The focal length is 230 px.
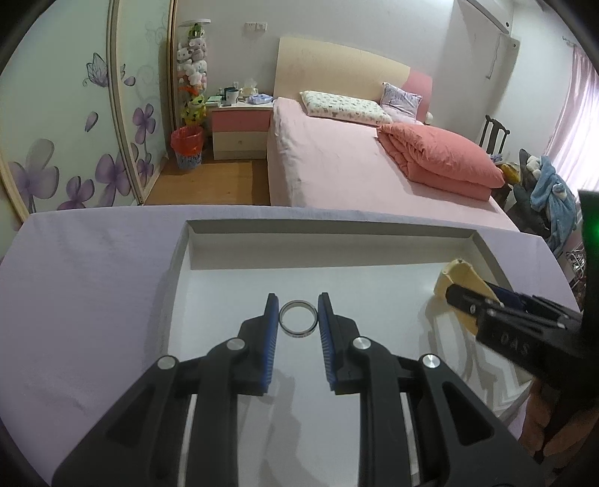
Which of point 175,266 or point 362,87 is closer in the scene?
point 175,266

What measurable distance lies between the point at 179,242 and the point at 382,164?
110.8 cm

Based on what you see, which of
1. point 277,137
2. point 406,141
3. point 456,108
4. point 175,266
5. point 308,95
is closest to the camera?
point 175,266

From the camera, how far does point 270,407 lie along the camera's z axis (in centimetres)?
11.7

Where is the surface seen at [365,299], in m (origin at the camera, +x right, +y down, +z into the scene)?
(0.055, 0.046, 0.182)

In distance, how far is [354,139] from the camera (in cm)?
119.9

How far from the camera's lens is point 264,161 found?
5.585 feet

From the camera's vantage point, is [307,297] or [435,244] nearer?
[307,297]

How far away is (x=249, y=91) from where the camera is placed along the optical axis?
1.457m

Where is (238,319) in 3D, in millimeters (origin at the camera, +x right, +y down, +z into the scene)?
(-43, 54, 156)

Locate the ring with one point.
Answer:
[298,323]

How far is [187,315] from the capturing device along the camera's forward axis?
149mm

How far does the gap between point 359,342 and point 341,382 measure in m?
0.018

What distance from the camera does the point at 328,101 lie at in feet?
4.580

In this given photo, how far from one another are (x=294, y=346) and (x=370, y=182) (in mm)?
889

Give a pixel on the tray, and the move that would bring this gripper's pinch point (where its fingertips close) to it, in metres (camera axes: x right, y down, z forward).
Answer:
(180,259), offset (-0.086, -0.024, 0.022)

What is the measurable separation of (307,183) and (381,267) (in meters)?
0.674

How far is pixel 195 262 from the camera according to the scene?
0.177 meters

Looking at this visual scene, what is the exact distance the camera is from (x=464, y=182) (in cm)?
95.3
